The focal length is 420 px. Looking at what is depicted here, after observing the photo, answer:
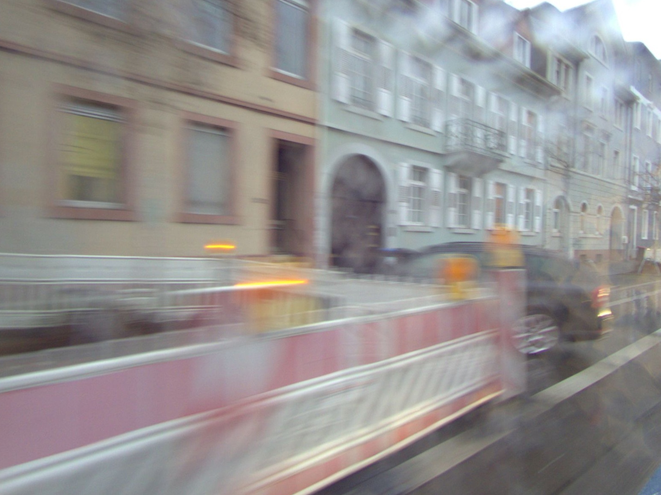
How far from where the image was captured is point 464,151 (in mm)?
14540

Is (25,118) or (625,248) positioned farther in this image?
(625,248)

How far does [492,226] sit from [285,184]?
376 inches

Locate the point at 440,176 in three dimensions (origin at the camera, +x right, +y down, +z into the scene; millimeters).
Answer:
(3928, -2420, 14837)

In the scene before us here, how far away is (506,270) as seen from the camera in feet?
11.6

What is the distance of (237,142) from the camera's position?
9953 mm

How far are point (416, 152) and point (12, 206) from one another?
10.9 meters

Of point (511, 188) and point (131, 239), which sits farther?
point (511, 188)

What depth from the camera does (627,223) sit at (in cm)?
2854

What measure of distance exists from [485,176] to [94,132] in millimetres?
13940

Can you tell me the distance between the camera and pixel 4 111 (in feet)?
23.9

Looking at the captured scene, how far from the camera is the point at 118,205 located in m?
8.61

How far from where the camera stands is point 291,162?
12.0 metres

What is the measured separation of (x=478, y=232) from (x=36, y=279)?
48.6 ft

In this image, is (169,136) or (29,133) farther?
(169,136)

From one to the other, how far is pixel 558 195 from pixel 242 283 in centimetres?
2018

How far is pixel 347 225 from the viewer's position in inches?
495

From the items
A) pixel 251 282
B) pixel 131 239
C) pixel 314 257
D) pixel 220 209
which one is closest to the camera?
pixel 251 282

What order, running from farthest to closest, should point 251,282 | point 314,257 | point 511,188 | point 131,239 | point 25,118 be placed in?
point 511,188
point 314,257
point 131,239
point 25,118
point 251,282

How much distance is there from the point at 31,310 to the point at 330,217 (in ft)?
25.4

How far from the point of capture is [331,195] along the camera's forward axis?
12.0m

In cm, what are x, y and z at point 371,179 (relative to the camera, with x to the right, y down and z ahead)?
(127, -203, 1300)

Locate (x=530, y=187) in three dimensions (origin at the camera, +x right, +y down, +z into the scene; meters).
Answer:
(9.54, -2.76, 19.68)
